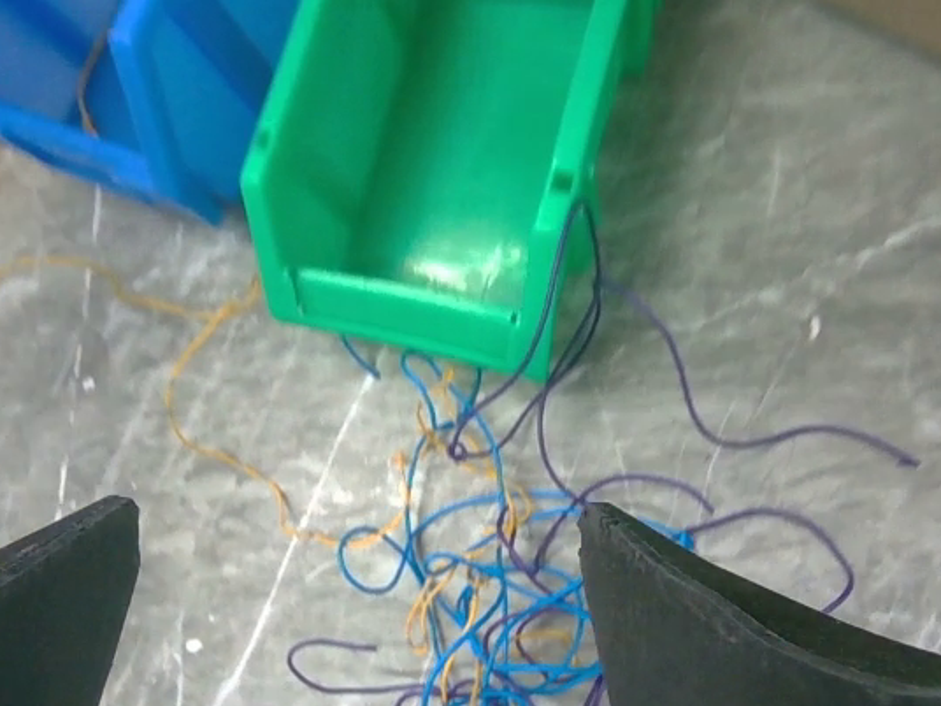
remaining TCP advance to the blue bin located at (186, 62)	21.1cm
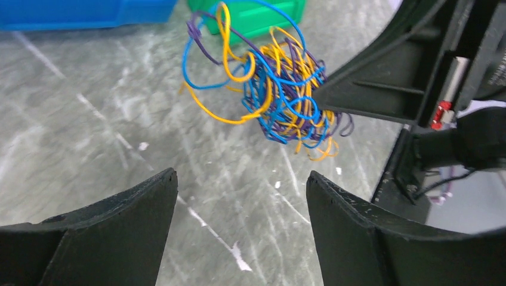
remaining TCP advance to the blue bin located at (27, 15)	8.0cm
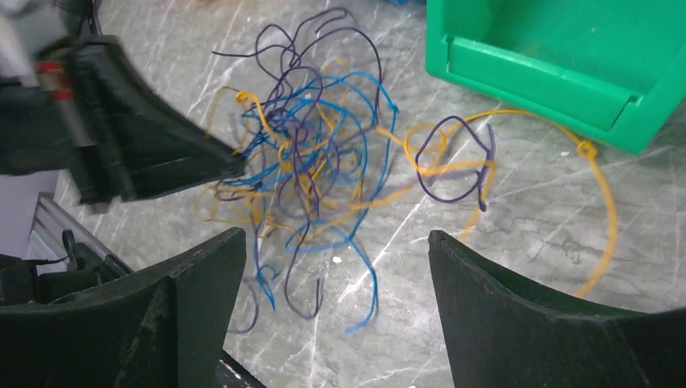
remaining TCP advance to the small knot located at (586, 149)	6.3cm
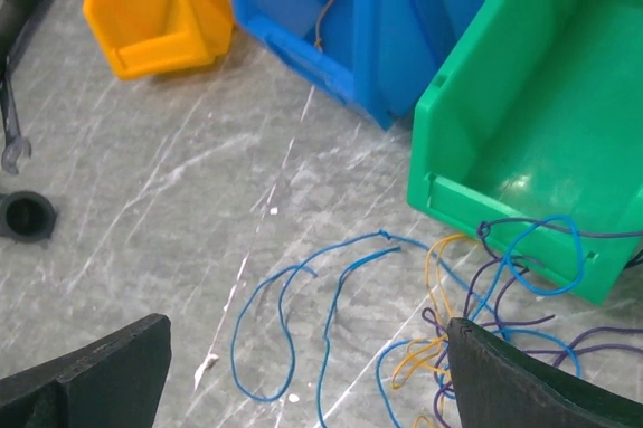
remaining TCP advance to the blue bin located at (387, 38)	18.6cm
